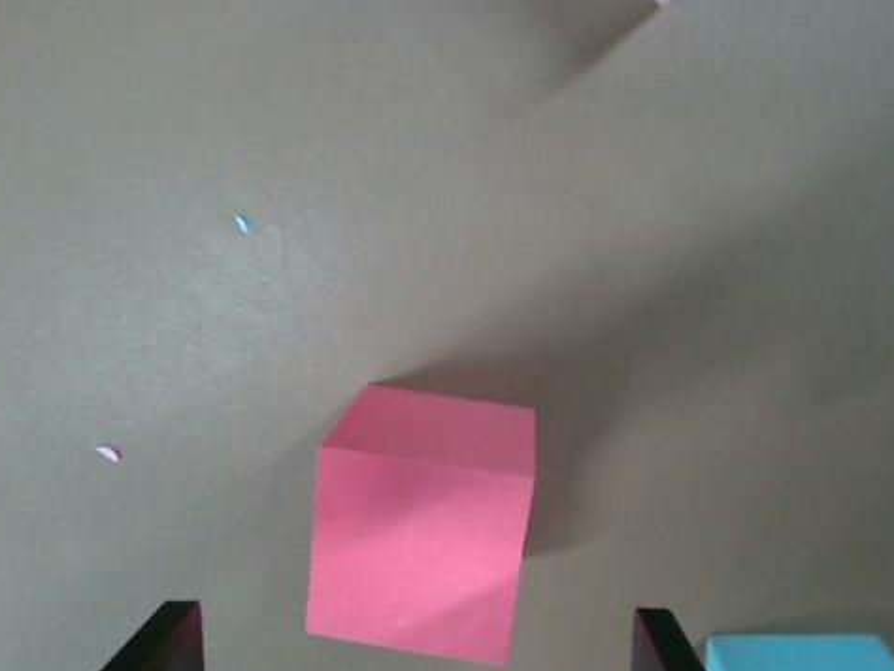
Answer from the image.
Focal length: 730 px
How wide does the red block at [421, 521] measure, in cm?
5.8cm
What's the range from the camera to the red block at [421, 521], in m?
0.199m
